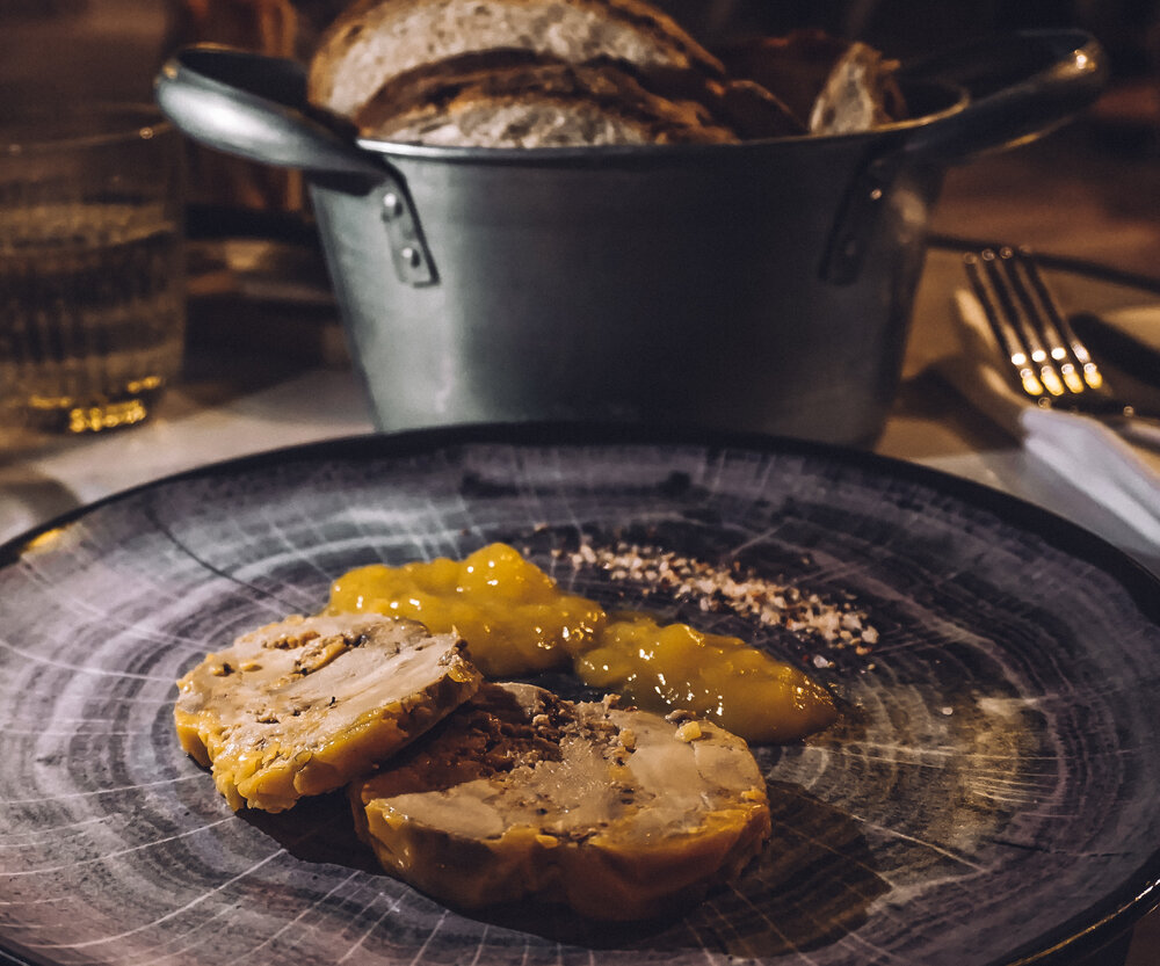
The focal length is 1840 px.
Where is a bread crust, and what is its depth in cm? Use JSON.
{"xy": [533, 106], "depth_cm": 40.8}
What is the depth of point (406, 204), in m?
0.407
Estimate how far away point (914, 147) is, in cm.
40.1
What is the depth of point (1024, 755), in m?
0.336
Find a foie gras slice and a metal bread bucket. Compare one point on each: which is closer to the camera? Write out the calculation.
Foie gras slice: pixel (566, 806), depth: about 32.4 cm
Metal bread bucket: pixel (637, 246), depth: about 40.4 cm
Depths: 32.4 < 40.4
Answer: foie gras slice
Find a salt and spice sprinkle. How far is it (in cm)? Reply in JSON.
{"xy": [734, 595], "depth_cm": 39.2}
